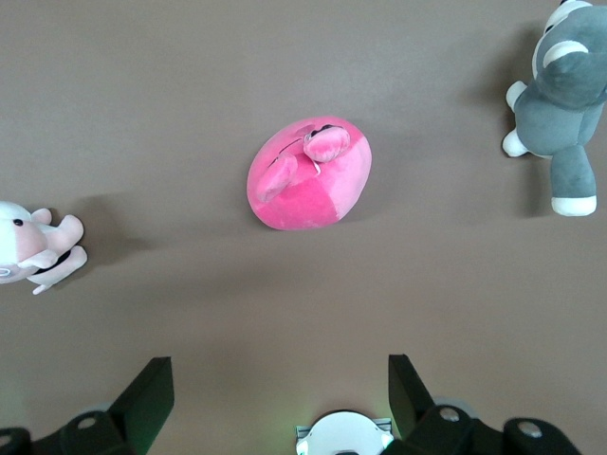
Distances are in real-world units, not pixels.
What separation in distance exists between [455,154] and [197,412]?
66.5cm

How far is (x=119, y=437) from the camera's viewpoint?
0.10 metres

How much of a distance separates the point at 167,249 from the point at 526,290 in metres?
0.63

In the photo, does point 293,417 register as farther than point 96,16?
Yes

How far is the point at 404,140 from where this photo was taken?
1.910ft

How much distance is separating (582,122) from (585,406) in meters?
0.54

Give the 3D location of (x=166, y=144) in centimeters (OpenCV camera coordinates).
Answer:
(-22.5, -13.6, 59.1)

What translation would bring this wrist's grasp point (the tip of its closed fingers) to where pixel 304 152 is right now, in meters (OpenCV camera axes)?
(0.010, -0.147, 0.254)

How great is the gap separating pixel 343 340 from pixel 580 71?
0.52 metres

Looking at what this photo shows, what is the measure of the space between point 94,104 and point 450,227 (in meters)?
0.61

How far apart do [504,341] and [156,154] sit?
0.69m

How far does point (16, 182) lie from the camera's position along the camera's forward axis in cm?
60.9

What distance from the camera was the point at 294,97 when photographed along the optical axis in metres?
0.57

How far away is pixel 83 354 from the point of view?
26.80 inches

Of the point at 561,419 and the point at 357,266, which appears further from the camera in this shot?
the point at 561,419

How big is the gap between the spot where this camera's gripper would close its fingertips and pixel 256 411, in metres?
0.62

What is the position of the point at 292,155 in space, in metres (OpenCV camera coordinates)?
(-0.015, -0.083, 0.418)

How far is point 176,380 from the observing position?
68.9 cm

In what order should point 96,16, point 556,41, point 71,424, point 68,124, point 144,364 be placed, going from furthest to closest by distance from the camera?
point 144,364 > point 68,124 > point 96,16 > point 556,41 > point 71,424

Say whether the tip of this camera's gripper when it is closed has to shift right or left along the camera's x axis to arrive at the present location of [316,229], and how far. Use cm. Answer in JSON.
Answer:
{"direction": "right", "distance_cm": 2.8}

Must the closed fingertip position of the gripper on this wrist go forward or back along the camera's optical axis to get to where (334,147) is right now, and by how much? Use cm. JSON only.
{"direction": "forward", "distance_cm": 23.5}

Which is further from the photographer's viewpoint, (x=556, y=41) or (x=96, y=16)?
(x=96, y=16)

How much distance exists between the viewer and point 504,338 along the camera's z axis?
25.80 inches

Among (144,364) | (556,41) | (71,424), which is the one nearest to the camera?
(71,424)

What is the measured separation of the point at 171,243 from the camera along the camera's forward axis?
24.72 inches

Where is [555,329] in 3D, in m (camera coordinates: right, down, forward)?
(0.446, 0.179, 0.649)

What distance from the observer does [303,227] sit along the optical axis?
514mm
